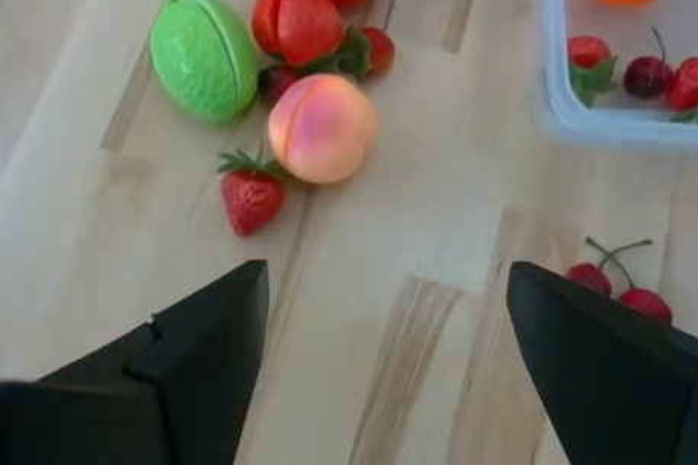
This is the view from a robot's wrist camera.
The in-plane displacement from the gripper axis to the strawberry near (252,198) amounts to 6 cm to the left and 3 cm down.
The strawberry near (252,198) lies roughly 15 cm from the fingertips.
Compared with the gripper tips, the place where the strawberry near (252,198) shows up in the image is higher.
